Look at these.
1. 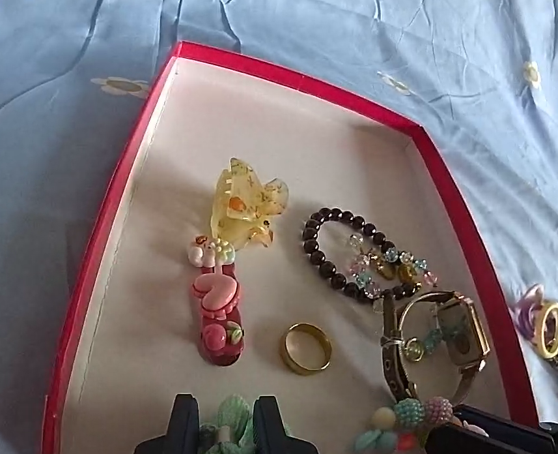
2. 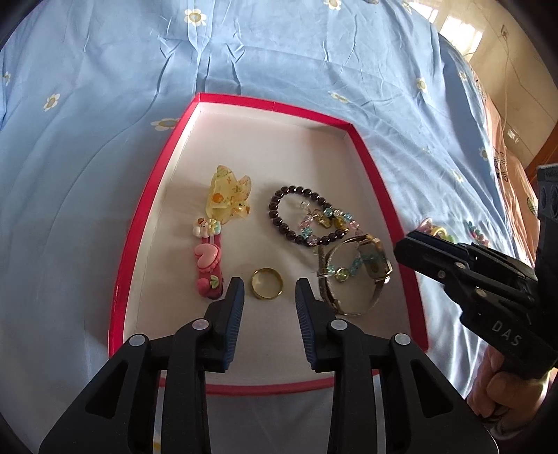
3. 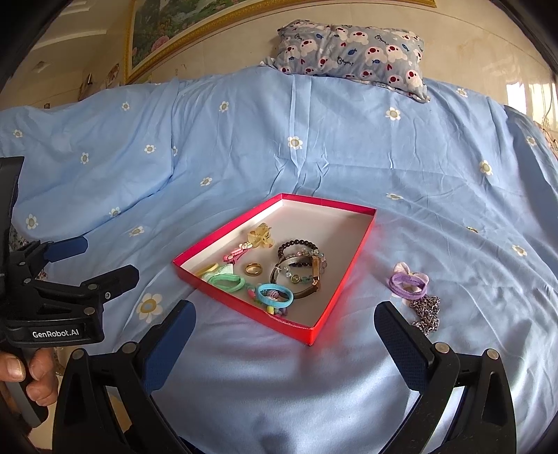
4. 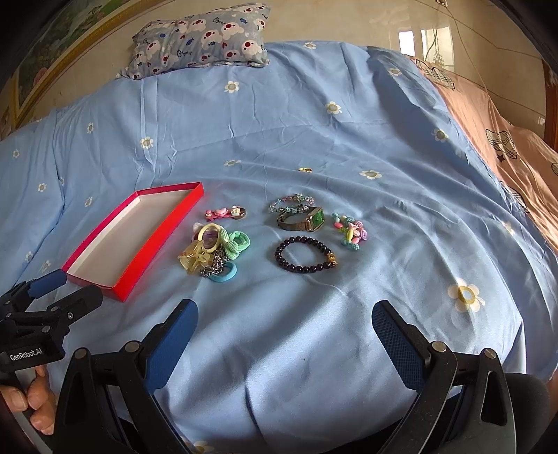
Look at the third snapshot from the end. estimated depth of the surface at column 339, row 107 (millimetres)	312
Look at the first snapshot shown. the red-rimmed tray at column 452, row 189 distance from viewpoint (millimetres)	276
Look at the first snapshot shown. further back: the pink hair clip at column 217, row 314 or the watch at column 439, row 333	watch
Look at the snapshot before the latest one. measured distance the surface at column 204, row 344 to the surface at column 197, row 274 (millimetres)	118
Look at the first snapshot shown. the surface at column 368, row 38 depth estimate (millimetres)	467
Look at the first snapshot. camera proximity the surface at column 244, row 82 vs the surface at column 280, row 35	surface at column 244, row 82
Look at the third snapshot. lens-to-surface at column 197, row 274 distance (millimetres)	278
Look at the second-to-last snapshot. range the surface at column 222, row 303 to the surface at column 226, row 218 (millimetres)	221
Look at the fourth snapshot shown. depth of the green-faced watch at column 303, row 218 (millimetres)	305
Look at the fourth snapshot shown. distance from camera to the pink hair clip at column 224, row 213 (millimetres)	333
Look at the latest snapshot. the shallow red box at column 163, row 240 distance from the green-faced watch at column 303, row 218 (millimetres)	217
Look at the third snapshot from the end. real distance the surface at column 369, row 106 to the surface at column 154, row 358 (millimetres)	493
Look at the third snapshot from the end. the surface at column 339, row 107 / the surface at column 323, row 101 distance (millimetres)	30
